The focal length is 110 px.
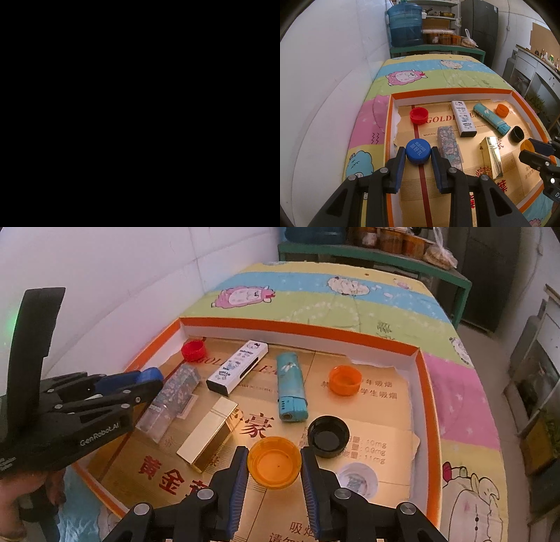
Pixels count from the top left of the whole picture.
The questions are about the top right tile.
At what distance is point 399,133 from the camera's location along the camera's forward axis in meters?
0.163

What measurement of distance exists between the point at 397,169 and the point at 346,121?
0.154m

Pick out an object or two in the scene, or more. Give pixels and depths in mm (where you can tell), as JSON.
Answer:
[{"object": "cartoon-print cloth", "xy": [437, 73], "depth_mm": 307}, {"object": "cabinet", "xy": [534, 73]}, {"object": "white Hello Kitty lighter", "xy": [463, 118], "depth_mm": 158}, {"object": "gold lighter", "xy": [491, 157], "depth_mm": 107}, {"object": "patterned lighter", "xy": [448, 142], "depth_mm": 124}, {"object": "red cap", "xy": [419, 115], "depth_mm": 179}]

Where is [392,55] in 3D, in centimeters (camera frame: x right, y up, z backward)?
(-19.3, 50.4, -68.6)

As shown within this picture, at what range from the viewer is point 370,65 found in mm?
298

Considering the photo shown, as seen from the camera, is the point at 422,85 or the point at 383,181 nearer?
the point at 383,181

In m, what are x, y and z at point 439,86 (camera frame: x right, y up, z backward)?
(0.052, 0.089, -0.253)

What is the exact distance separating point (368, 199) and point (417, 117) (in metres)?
0.144

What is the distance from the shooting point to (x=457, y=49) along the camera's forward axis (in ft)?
2.194

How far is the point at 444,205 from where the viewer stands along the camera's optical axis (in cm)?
9.3

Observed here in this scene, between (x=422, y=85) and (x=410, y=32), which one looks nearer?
(x=422, y=85)

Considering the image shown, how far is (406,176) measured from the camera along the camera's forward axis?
120 millimetres

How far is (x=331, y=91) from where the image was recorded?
12.6cm

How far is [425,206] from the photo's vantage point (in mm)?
94

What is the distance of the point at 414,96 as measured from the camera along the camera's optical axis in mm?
191

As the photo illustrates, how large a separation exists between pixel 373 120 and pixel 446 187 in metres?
0.170

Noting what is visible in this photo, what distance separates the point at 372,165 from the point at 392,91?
17.8 centimetres

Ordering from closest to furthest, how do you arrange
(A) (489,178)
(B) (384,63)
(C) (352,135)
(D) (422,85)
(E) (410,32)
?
1. (A) (489,178)
2. (C) (352,135)
3. (D) (422,85)
4. (B) (384,63)
5. (E) (410,32)
